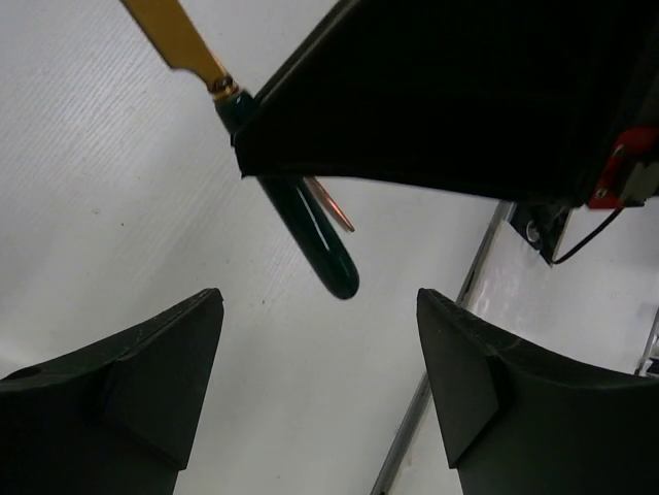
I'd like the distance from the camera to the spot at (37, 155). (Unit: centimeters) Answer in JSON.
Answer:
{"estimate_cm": 26.6}
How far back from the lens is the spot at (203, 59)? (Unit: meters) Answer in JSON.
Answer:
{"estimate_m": 0.096}
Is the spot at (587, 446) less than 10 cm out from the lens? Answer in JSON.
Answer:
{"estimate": true}
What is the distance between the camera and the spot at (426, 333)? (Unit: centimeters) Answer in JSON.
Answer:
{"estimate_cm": 13.4}
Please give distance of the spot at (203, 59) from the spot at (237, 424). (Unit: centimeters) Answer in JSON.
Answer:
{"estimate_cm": 32.1}
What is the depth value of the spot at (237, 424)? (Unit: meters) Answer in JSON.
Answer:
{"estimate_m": 0.346}
